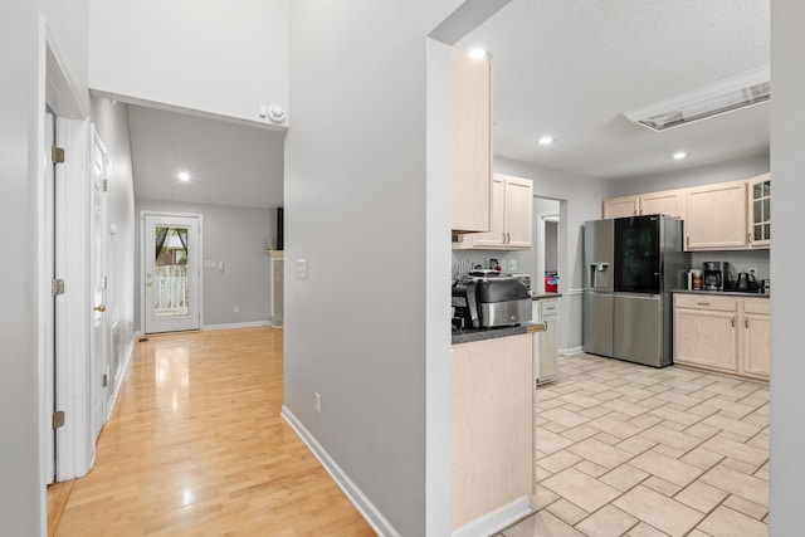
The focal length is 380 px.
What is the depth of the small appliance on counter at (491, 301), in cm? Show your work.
Edge pixels: (451, 300), (532, 300)
Real size ≈ 40.1 cm
Apparent size = 532 - 451 = 81 px
Distance from the camera = focal length · real size / apparent size = 380 · 40.1 / 81 = 188.1 cm
